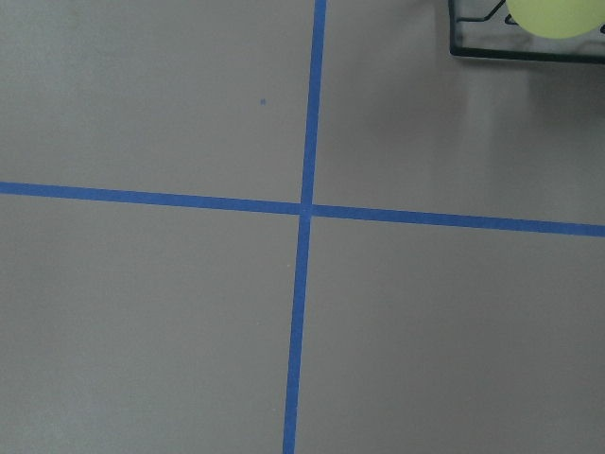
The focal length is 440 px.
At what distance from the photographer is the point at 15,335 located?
1.231ft

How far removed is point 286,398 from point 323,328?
6.7cm

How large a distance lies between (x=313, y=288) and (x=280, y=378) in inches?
3.23

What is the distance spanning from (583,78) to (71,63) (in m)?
0.457

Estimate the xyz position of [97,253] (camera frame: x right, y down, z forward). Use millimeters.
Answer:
(-177, 22, 380)

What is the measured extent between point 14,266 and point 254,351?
221 mm

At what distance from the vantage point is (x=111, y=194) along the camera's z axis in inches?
15.08

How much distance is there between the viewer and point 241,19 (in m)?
0.392

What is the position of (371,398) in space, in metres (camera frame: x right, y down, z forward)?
(0.058, 0.145, 0.374)

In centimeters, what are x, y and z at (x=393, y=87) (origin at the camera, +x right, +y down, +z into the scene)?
(8.1, -12.6, 38.9)

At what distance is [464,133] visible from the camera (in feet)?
1.271

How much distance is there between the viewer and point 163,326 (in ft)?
1.235

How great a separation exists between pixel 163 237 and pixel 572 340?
36.5 cm

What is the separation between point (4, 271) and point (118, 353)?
122 mm

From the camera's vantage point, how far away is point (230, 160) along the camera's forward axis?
385 mm

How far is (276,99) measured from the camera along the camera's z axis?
0.388m

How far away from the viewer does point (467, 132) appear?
1.271 feet

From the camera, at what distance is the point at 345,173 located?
38.5 centimetres
